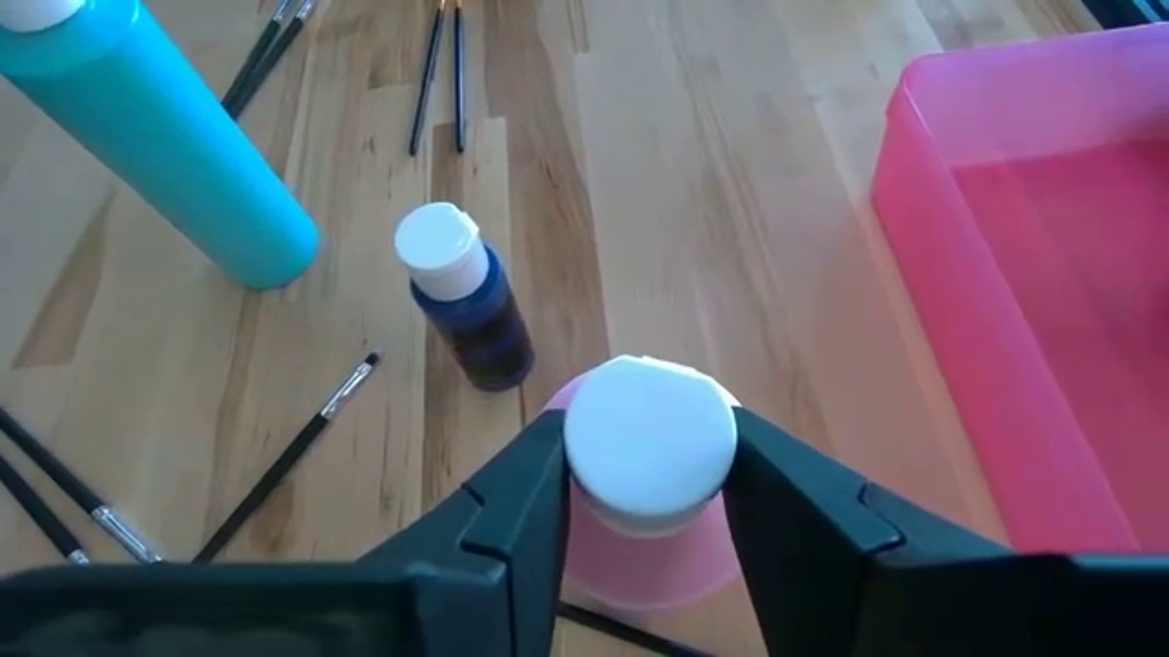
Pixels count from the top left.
(1) After mirroring the image top-to-bottom, which would appear higher, the pink bottle at [651, 437] or the tiny blue bottle at [461, 289]?
Solution: The pink bottle.
(2) Keeping the pink bottle at [651, 437] visible while masking the tiny blue bottle at [461, 289], from which side of the image should a card slide in: right or left?
Solution: Left.
(3) Spin the picture a full turn in its own plane. Which side of the tiny blue bottle at [461, 289] is the tall teal bottle at [92, 61] on then, left or right?
Solution: Left.
(4) Sweeping a sheet leftward across the whole view, which ends up covered last: the tall teal bottle at [92, 61] or the pink bottle at [651, 437]?
Solution: The tall teal bottle.
(5) If the pink bottle at [651, 437] is ranked as less distant from the camera than the tiny blue bottle at [461, 289], is that ranking wrong or correct?
Solution: Correct.
(6) If this image loads line by line from the top down, which of the tiny blue bottle at [461, 289] or the pink bottle at [651, 437] appears on screen first?
Solution: The tiny blue bottle.
